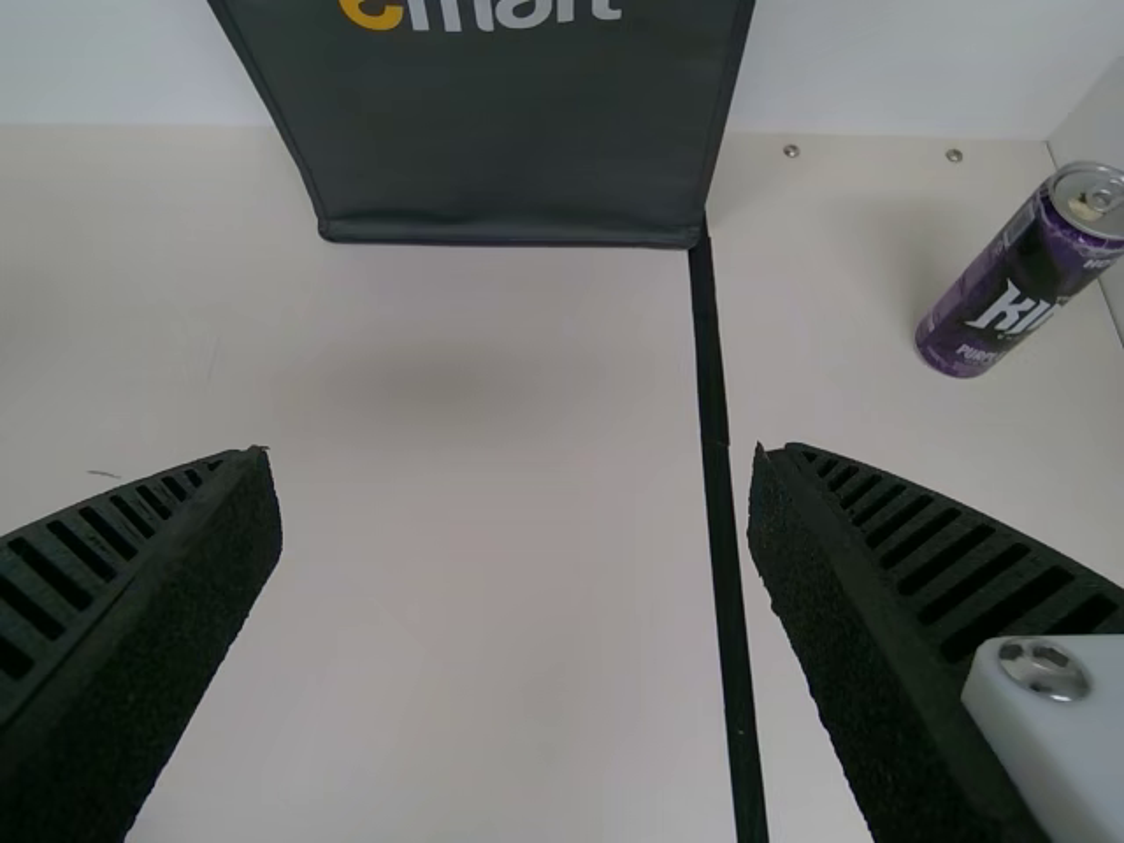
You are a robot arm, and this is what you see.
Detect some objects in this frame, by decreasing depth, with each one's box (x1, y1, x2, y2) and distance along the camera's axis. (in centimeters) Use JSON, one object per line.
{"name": "black emart bag", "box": [209, 0, 753, 248], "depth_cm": 43.7}
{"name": "purple energy drink can", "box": [915, 163, 1124, 378], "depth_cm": 36.5}

